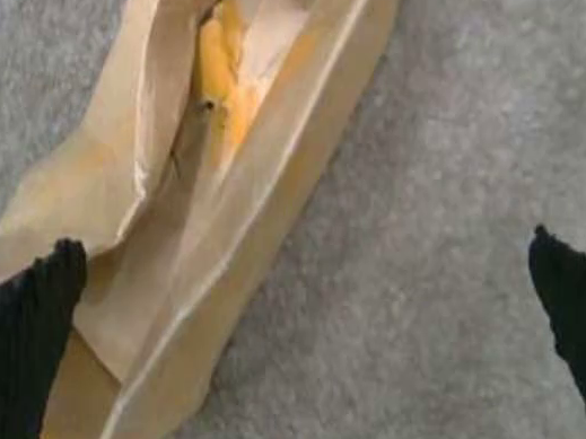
Input: Estimate the distance from the camera to the crumpled brown paper bag seen at (198, 181). Measure in cm.
Output: roughly 18 cm
Input: From the crumpled brown paper bag seen at (198, 181), how far is the spot at (218, 23)? Measure in cm.
Output: roughly 4 cm
Input: I'd like to know the distance between the spot at (268, 296) and the spot at (260, 435). Measure in cm.
Output: roughly 3 cm
